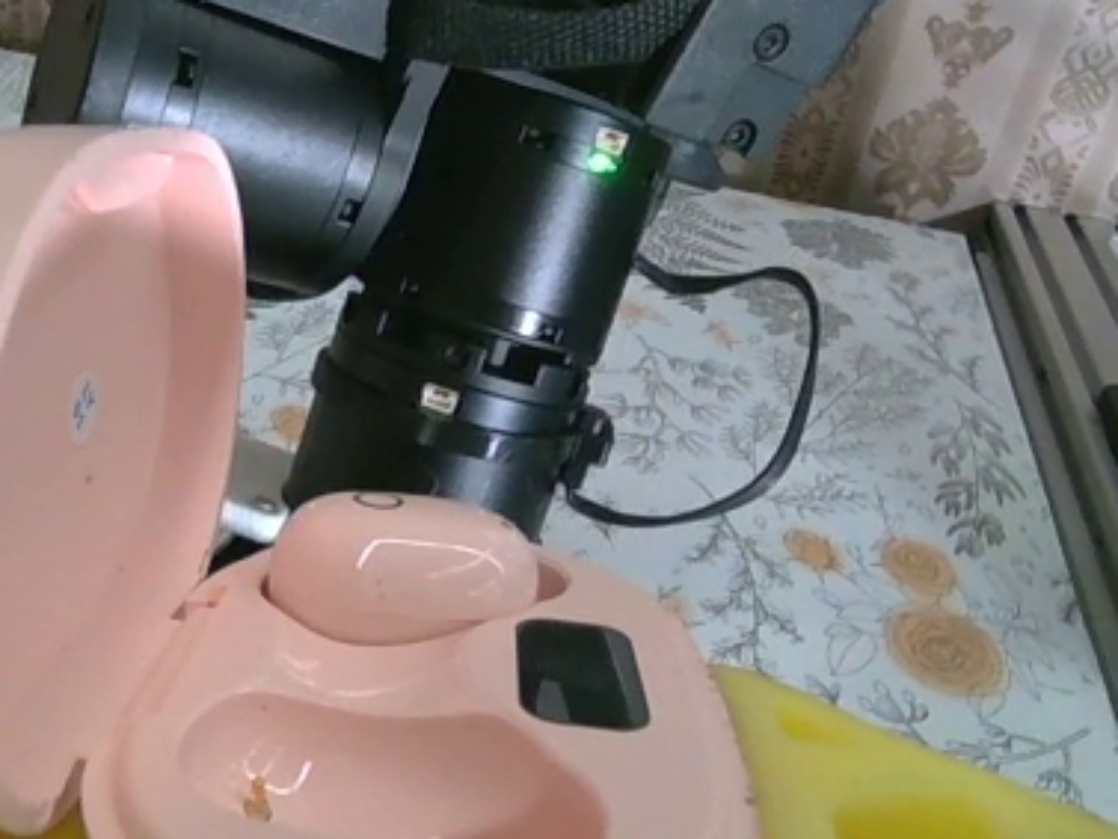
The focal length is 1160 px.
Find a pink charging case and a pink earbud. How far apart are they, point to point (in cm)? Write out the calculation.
Pink charging case: at (487, 810), depth: about 6.8 cm
Pink earbud: at (375, 567), depth: about 8.4 cm
Difference in the image plane: about 1.3 cm
Depth difference = 8.4 - 6.8 = 1.6 cm
Distance = sqrt(difference in the image plane^2 + depth difference^2) = sqrt(1.3^2 + 1.6^2) = 2.1 cm
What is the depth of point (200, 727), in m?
0.07
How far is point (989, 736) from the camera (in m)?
0.36
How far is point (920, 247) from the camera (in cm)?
64.6
